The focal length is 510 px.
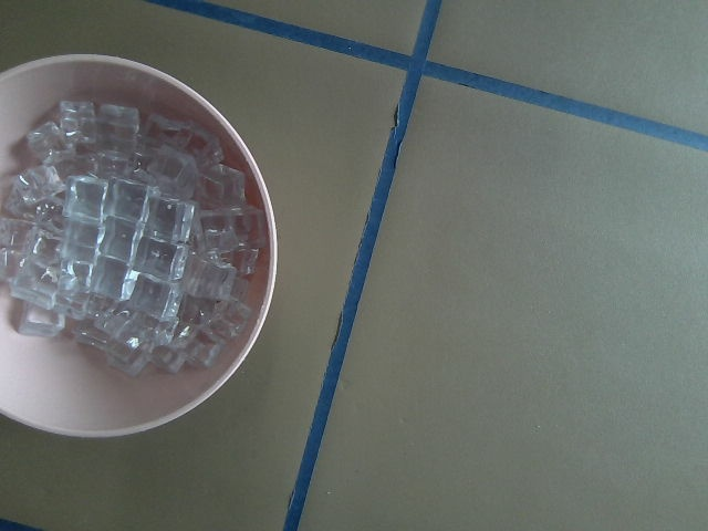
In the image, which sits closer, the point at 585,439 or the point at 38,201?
the point at 38,201

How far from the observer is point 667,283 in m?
0.36

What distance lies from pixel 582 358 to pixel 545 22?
9.24 inches

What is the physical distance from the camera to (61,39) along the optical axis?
0.36 meters

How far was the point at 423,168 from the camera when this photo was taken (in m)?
0.36

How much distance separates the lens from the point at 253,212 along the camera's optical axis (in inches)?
11.71

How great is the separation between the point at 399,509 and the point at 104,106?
33.6 cm

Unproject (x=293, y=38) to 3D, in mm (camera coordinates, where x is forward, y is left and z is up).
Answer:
(353, 43, 156)

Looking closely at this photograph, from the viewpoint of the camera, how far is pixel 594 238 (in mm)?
357

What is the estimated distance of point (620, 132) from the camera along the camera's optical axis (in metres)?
0.35

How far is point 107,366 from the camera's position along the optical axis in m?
0.33

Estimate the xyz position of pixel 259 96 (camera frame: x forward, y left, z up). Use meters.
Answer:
(0.356, 0.067, 0.116)

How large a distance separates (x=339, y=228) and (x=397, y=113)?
0.09m

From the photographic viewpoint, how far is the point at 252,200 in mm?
299

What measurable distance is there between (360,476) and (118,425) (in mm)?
174

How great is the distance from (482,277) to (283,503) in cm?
21.9

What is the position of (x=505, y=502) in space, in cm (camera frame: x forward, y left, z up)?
(37.0, -10.8, -17.3)

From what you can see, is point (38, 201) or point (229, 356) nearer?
point (229, 356)

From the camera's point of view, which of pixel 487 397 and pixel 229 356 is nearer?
pixel 229 356

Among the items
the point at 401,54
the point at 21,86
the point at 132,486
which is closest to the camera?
the point at 21,86

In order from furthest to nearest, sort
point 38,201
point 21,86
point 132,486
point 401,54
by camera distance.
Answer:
1. point 132,486
2. point 401,54
3. point 38,201
4. point 21,86

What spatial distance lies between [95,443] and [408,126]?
32.1 cm

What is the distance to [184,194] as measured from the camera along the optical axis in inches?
12.21
